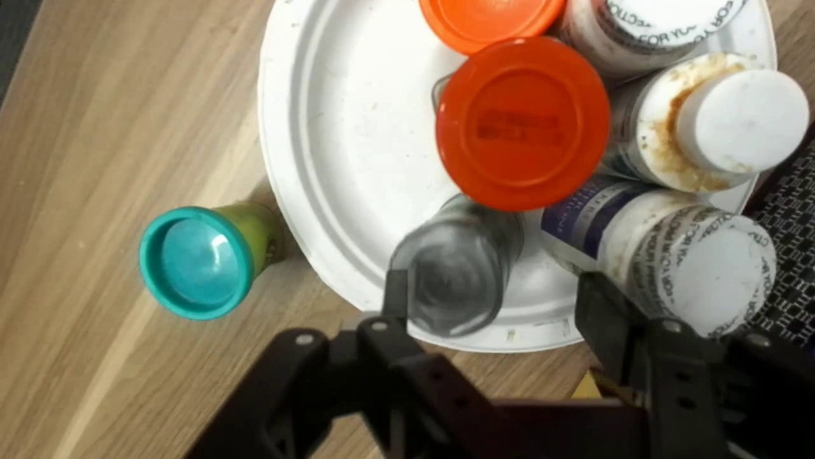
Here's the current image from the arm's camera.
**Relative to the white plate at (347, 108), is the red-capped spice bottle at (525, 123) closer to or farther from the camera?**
closer

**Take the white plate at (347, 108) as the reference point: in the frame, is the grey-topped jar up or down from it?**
down

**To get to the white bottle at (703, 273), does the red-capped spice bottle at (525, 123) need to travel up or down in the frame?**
down

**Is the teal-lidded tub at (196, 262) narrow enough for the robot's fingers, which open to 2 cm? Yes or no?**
No.

